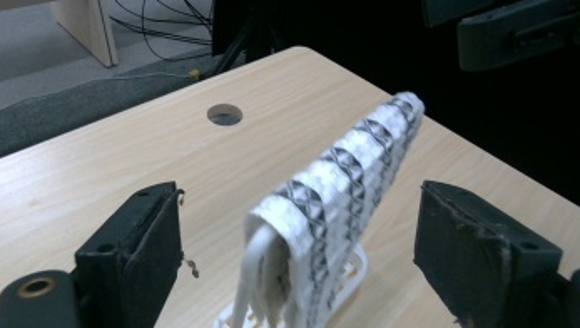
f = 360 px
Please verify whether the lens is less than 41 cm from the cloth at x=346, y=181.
yes

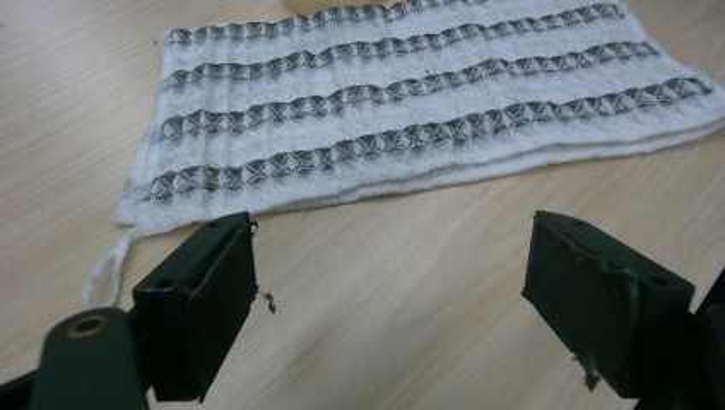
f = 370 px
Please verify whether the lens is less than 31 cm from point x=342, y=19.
yes

